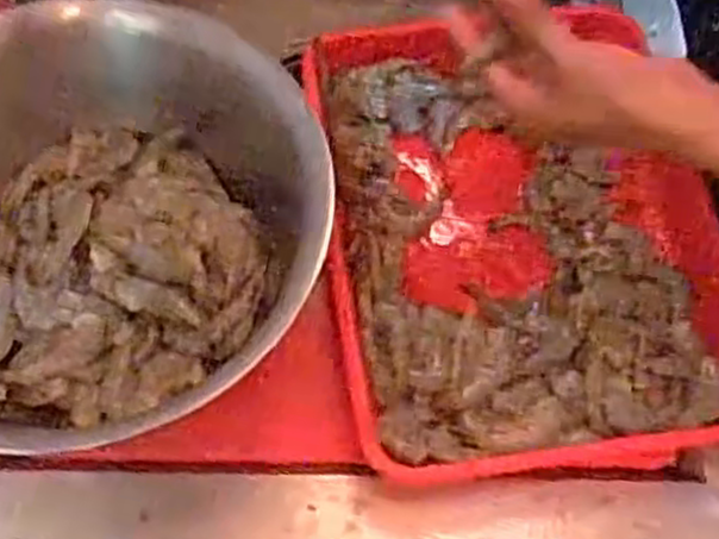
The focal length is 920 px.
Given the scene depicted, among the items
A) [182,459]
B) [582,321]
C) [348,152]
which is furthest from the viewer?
[348,152]

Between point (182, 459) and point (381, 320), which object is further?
point (381, 320)

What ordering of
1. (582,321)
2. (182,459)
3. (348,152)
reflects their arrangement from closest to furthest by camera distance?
(182,459) → (582,321) → (348,152)

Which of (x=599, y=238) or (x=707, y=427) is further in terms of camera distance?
(x=599, y=238)

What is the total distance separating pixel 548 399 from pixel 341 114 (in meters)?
0.266

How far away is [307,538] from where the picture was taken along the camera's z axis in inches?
23.67

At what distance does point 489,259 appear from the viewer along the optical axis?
67.1 cm

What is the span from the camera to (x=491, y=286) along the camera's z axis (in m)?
0.660

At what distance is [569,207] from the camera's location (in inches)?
27.31

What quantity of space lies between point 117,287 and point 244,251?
90 millimetres

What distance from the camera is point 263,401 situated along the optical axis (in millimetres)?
604

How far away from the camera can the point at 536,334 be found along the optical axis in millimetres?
640

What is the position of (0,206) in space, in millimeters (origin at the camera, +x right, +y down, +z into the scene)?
(-256, -45, 648)

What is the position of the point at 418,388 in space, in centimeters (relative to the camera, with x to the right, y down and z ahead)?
(4.0, 8.0, 62.9)

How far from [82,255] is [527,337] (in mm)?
308

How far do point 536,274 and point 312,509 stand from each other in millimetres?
227

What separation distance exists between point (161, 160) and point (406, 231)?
18.7cm

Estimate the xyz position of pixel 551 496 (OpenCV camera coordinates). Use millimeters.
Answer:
(125, 148, 613)

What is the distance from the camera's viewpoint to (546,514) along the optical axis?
1.995ft

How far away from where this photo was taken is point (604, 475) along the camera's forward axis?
1.975 ft

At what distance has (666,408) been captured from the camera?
0.610 meters

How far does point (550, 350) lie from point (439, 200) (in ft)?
0.464

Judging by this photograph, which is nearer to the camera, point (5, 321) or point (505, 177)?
point (5, 321)
